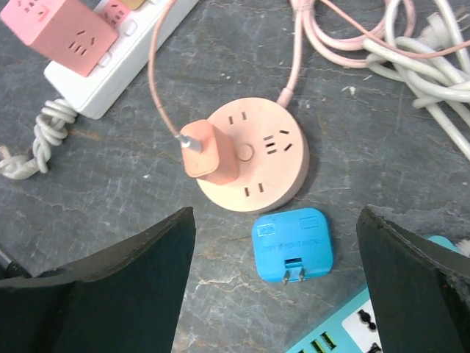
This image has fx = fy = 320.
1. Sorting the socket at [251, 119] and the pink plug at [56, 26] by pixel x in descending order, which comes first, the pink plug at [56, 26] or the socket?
the socket
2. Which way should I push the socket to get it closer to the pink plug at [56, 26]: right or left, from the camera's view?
left
